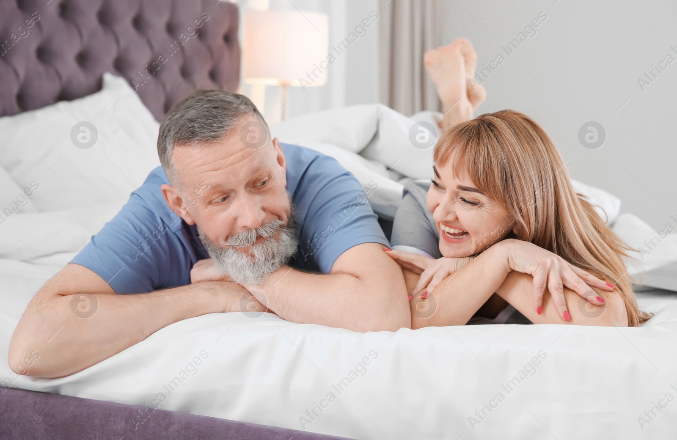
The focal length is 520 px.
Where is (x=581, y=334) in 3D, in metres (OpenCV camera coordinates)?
(0.38, 0.18, 0.81)

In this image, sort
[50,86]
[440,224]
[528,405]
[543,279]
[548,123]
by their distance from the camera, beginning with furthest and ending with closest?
[548,123] → [50,86] → [440,224] → [543,279] → [528,405]

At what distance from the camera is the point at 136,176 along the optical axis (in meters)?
1.90

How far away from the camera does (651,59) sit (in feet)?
9.14

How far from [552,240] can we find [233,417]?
0.69m

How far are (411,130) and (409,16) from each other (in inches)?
80.0

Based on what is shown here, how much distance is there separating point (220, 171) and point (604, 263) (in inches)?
30.7

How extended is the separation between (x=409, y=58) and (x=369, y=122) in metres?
1.99

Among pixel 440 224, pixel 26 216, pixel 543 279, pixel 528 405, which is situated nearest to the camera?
pixel 528 405

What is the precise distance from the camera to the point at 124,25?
217 centimetres

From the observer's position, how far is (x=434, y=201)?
3.64ft

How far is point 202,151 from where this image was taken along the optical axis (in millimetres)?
1050

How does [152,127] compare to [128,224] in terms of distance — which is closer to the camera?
[128,224]

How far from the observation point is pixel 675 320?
3.00 feet

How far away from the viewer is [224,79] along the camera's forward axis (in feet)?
8.78

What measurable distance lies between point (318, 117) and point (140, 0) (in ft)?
3.36

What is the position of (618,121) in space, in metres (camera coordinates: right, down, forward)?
(1.56, -0.55, 2.91)

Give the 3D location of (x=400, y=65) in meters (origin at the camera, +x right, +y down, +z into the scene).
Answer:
(0.43, -1.08, 3.65)

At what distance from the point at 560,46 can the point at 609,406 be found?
8.79 ft

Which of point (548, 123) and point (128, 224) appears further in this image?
point (548, 123)

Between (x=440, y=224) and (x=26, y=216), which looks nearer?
(x=440, y=224)

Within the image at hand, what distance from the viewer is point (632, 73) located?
9.25 ft

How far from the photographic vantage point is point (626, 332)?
825 millimetres
